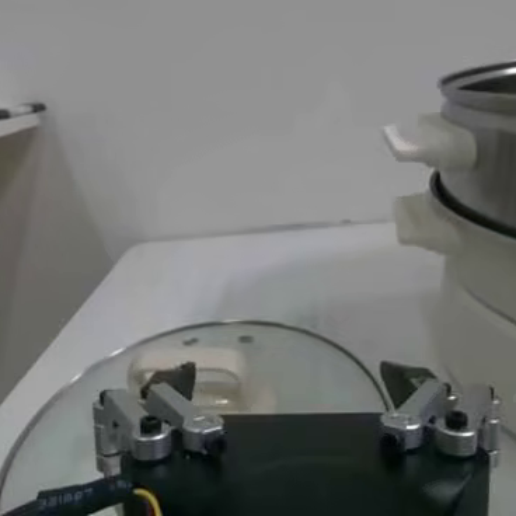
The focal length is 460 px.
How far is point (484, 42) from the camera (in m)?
0.562
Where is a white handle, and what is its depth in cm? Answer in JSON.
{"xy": [443, 147], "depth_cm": 26.5}
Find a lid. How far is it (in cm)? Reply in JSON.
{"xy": [271, 368], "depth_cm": 39.2}
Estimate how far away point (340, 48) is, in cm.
57.9
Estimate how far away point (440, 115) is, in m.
0.305
